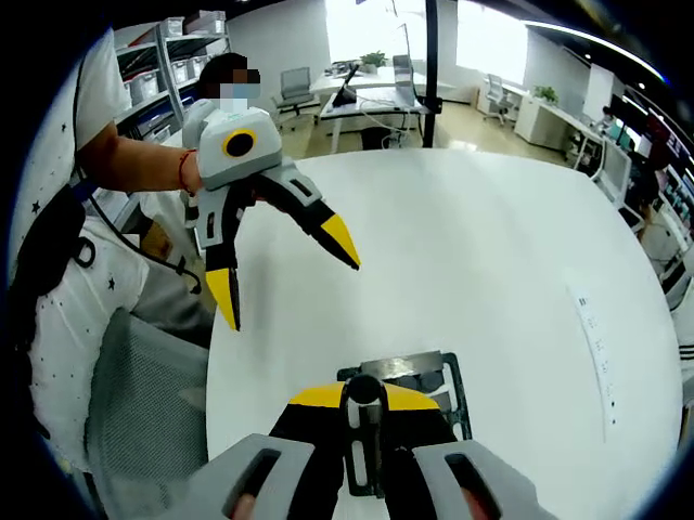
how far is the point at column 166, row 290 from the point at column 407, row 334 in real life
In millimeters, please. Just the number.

346

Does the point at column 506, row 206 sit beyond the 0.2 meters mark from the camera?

yes

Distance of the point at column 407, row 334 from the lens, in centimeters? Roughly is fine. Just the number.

26

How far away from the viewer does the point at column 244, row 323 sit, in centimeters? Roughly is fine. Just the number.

29

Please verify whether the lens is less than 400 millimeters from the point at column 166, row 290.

yes

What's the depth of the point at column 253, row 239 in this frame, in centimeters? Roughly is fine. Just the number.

38

